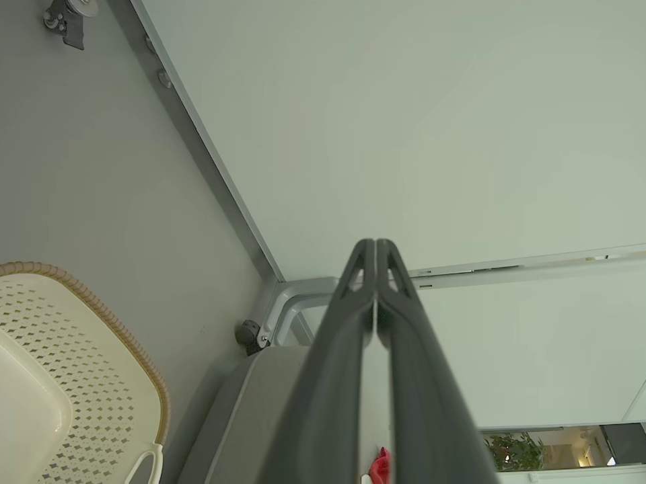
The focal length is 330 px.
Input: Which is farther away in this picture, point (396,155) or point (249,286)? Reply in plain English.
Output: Between point (396,155) and point (249,286), the object deeper in the scene is point (249,286).
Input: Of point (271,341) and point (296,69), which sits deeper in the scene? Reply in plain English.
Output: Between point (271,341) and point (296,69), the object deeper in the scene is point (271,341).
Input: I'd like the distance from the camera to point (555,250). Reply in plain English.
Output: Measured from the camera, point (555,250) is 759 millimeters away.
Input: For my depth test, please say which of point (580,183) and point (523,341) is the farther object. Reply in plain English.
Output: Of point (580,183) and point (523,341), the one sitting further away is point (523,341).
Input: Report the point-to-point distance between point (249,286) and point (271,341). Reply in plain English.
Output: distance from point (249,286) to point (271,341) is roughly 161 millimeters
